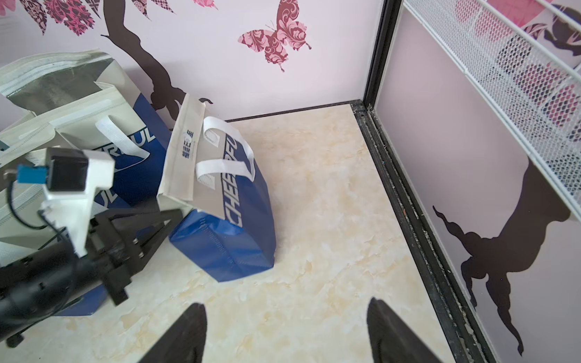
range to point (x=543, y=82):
27.2cm.
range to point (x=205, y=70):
64.2cm.
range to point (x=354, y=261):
47.3cm.
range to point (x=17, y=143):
36.9cm.
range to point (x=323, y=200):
55.3cm.
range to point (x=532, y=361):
35.1cm.
